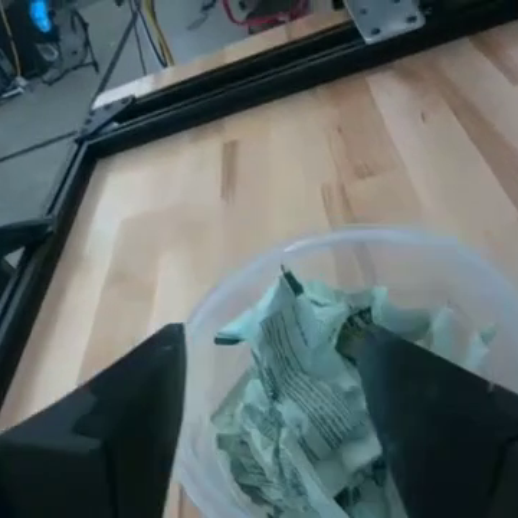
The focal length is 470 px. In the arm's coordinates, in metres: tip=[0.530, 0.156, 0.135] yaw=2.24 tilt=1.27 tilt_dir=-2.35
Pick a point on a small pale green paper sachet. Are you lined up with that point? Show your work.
Small pale green paper sachet: pixel (295, 439)
Spot straight below the gripper: (298, 391)
Offset right in the image ≈ -0.003 m
Offset up in the image ≈ -0.009 m
Image right, in the arm's axes = (cos(yaw), sin(yaw)) = (cos(2.24), sin(2.24)) = (-0.620, 0.784)
Image up, in the arm's axes = (-sin(yaw), cos(yaw)) = (-0.784, -0.620)
Move = offset right * image right + offset up * image up = -0.003 * (-0.620, 0.784) + (-0.009) * (-0.784, -0.620) = (0.009, 0.003) m
New position = tip + move = (0.530, 0.156) + (0.009, 0.003) = (0.539, 0.159) m
Length of the move = sqrt(0.009^2 + 0.003^2) = 0.009 m
Lined up (within 0.02 m)? 0.009 < 0.02, so yes
